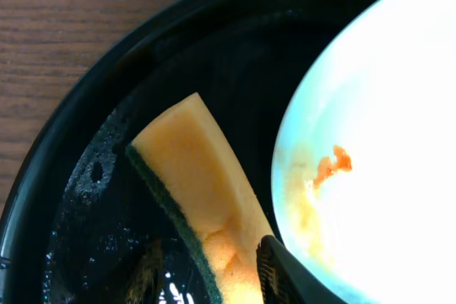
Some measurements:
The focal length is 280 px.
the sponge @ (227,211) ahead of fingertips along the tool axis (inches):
0.8
